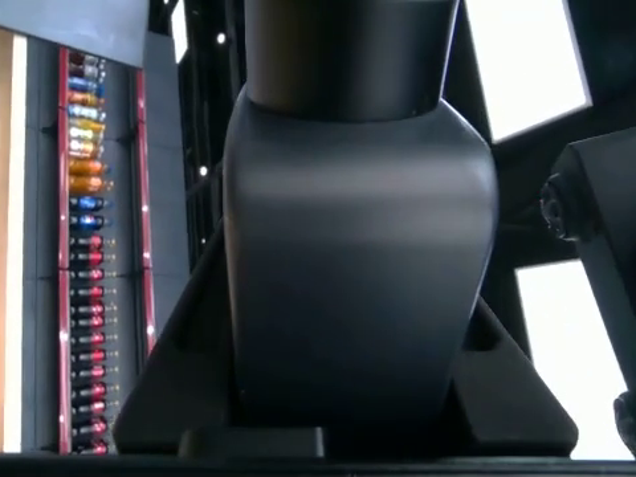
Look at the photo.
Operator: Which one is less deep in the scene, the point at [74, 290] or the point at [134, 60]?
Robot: point at [134, 60]
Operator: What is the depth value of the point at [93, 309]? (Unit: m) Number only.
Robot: 2.16
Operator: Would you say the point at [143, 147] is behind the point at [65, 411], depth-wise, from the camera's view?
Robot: Yes.
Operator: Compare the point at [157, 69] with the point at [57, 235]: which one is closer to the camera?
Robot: point at [57, 235]
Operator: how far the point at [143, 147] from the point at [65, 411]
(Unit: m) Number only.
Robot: 1.52
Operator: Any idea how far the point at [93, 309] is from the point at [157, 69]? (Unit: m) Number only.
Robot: 1.69
